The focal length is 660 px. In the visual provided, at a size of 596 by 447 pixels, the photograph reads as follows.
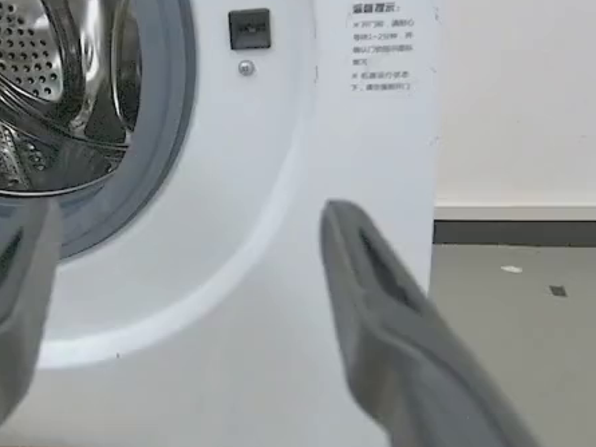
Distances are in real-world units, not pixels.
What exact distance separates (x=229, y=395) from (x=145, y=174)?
0.177 metres

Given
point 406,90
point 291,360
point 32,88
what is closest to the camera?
point 406,90

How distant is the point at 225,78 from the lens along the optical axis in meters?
0.367

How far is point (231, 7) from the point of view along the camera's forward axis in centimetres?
34.5

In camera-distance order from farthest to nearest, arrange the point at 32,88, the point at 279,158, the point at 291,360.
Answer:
1. the point at 32,88
2. the point at 291,360
3. the point at 279,158

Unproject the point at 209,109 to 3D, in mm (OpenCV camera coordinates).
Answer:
(-52, -67, 379)

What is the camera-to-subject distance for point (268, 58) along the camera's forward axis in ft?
1.173

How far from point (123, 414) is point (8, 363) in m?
0.447

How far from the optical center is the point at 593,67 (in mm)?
835

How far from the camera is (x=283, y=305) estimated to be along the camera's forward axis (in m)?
0.429

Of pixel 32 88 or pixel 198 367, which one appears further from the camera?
pixel 32 88

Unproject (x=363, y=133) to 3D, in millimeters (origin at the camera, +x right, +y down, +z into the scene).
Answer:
(34, -48, 359)

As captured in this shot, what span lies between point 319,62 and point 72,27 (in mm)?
498

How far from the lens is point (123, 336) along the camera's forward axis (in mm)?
466

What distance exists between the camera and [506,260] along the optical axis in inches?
38.55

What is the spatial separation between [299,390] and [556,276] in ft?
1.921

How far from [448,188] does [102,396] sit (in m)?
0.591

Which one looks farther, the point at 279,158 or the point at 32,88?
the point at 32,88

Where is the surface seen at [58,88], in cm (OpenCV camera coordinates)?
(-29.7, -16.7, 77.2)

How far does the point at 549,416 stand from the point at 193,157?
528 millimetres

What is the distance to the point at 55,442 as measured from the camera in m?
0.518

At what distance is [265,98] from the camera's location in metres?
0.371

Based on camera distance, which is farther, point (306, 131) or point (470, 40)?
point (470, 40)
